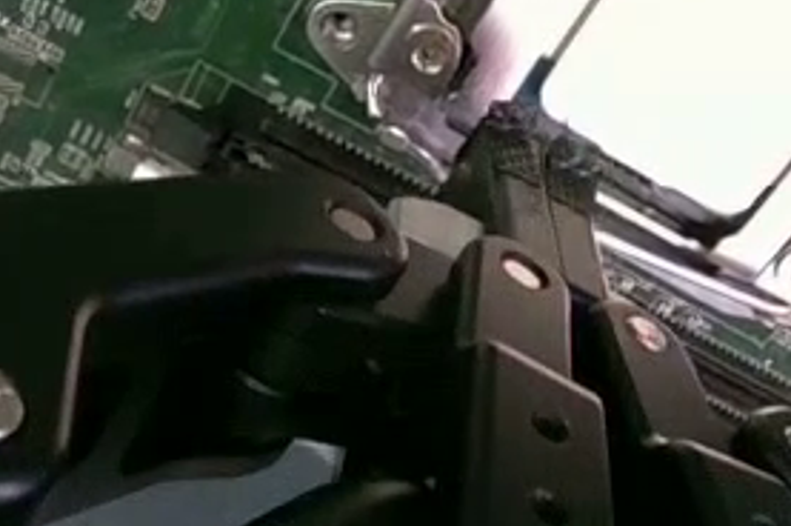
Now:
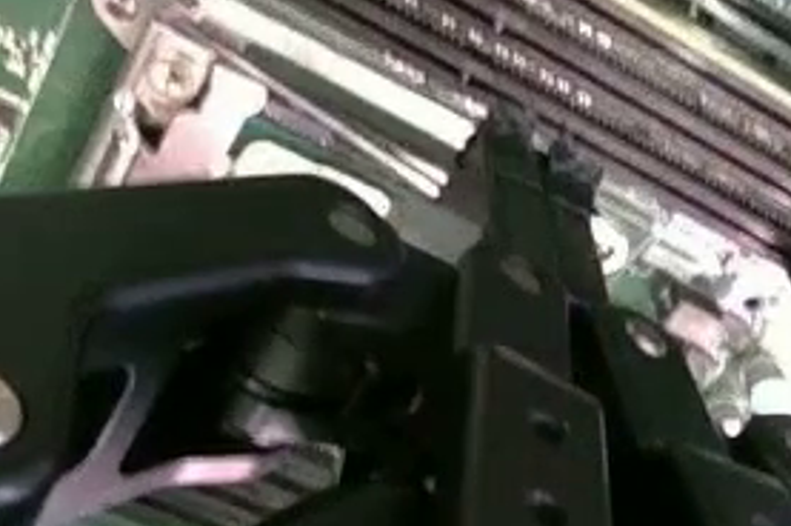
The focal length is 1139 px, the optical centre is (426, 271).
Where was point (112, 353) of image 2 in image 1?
on the gripper
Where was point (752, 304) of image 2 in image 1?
out of view
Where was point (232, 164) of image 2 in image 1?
out of view
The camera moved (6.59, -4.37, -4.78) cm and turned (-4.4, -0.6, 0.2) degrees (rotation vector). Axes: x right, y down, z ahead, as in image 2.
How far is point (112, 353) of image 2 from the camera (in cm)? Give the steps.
In image 1: it moves with the camera, so can't triangulate
Depth ≈ 9.1 cm
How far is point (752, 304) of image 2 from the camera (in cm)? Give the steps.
In image 1: out of view, so can't triangulate
Depth ≈ 21.5 cm
